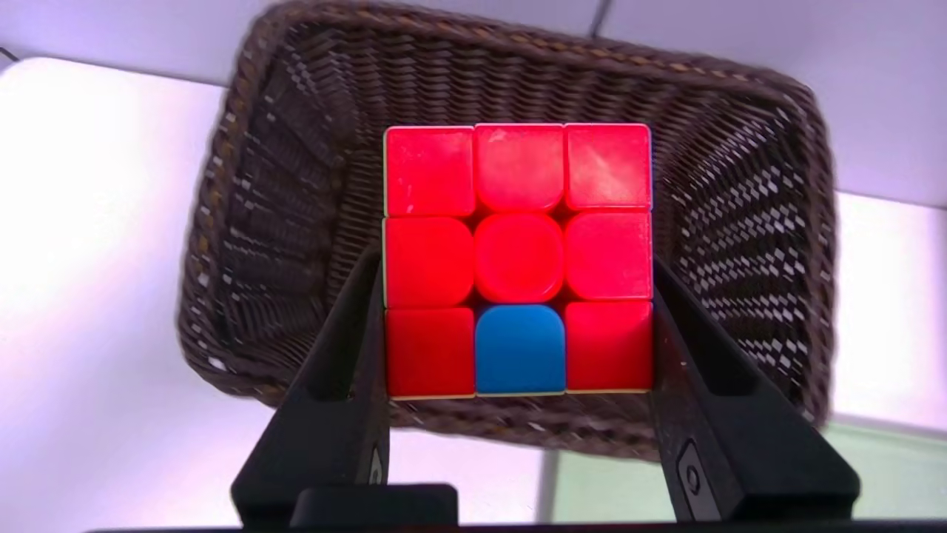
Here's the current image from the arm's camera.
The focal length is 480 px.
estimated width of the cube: 0.020 meters
